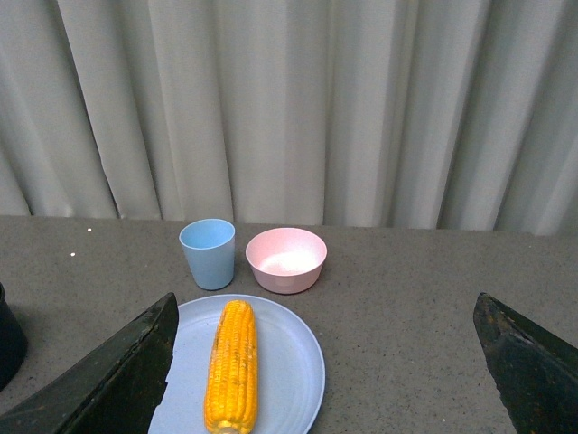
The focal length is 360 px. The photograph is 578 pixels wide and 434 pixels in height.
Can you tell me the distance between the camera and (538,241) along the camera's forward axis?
2.059 feet

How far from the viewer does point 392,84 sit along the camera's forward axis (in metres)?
0.559

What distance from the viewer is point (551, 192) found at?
61.2cm

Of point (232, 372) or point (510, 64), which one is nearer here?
point (232, 372)

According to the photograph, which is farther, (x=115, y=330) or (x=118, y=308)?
(x=118, y=308)

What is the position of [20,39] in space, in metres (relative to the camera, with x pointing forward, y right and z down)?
(0.528, -0.398, -0.269)

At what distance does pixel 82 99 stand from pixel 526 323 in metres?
0.689

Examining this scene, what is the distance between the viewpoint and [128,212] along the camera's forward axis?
0.696 metres

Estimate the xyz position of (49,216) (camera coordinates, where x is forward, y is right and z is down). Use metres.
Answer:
(0.721, -0.486, -0.010)

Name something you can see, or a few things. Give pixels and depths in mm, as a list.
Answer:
- corn [233,361]: 361 mm

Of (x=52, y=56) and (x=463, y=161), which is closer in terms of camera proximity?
(x=52, y=56)

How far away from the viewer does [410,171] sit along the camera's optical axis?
0.653 metres

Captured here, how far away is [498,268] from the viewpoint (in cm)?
56.4

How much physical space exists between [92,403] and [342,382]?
371 mm

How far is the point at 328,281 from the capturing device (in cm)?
54.1

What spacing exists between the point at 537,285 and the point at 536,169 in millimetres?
218

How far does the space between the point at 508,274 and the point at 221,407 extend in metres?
0.469

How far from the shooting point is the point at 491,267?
566 mm
